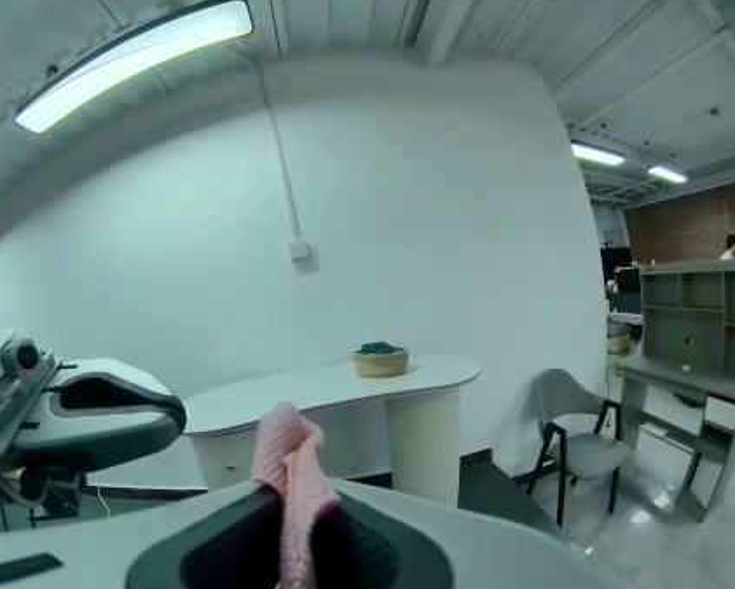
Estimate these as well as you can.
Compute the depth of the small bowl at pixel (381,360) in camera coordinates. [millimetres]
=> Estimated at 933 millimetres.
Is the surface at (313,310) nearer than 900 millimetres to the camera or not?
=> no
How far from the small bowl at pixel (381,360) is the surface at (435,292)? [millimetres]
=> Just about 592 millimetres.
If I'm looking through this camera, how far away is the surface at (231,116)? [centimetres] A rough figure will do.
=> It's about 125 centimetres away.
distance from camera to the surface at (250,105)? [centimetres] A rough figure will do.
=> 127 centimetres or so.
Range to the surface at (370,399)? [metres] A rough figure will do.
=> It's roughly 0.77 metres from the lens.
